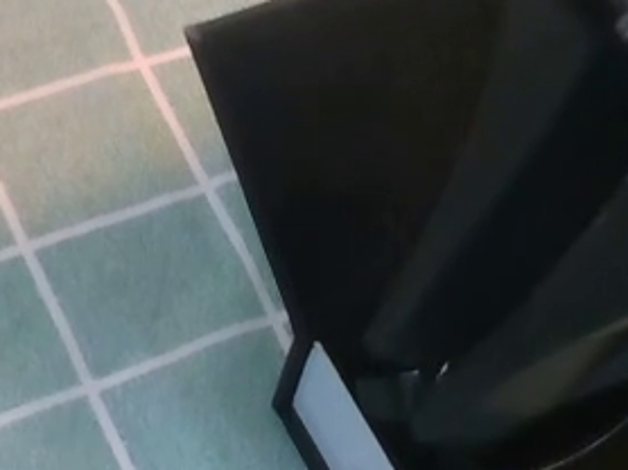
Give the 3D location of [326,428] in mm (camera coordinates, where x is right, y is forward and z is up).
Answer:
(3, 280, -40)

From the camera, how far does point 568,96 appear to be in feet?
0.654

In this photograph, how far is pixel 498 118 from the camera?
0.213 metres

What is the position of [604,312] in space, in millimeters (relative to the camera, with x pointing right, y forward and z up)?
(43, 205, -12)

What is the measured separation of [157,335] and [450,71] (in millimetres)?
96

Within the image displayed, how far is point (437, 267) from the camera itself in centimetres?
22.2

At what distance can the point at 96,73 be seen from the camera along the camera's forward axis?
353 mm

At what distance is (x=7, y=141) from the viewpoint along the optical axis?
339 millimetres

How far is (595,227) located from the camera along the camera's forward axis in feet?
0.670

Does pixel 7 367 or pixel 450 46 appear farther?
pixel 7 367

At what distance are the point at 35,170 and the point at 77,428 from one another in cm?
6.9

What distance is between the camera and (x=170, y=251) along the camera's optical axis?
0.330m

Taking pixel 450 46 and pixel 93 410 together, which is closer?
pixel 450 46

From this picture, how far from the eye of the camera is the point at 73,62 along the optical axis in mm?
354

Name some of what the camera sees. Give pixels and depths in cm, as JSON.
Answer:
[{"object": "case", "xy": [339, 453], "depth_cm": 28.2}]

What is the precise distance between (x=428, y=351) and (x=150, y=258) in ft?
0.383

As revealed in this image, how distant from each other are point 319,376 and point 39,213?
99mm
